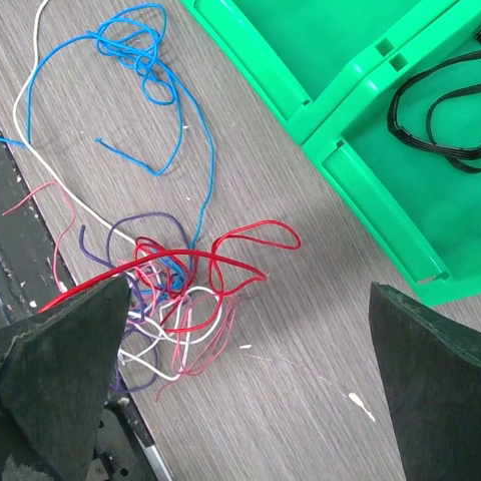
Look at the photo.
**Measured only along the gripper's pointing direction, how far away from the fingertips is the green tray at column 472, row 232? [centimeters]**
Approximately 9.6 centimeters.

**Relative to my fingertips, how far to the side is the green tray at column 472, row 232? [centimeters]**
Close to 14.0 centimeters to the right.

